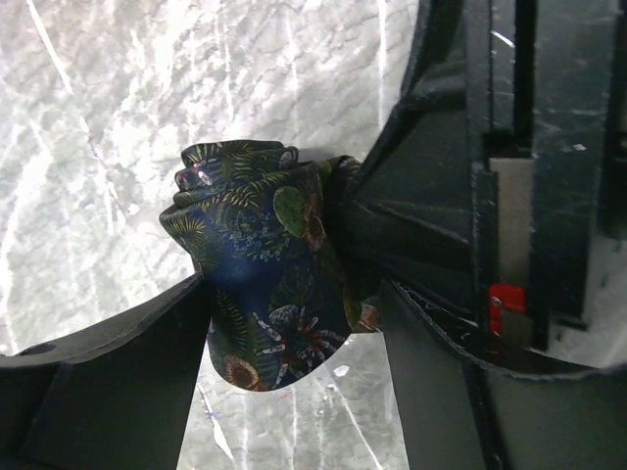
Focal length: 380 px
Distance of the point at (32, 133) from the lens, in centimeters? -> Approximately 23.0 centimeters.
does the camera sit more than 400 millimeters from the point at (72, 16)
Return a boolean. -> false
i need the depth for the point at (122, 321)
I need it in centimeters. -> Maybe 9.5 centimeters.
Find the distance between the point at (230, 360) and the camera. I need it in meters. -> The camera is 0.136 meters from the point at (230, 360).
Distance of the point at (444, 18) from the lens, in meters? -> Roughly 0.086 meters from the viewpoint.
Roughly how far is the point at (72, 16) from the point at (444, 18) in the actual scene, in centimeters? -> About 21.6 centimeters, straight-line.
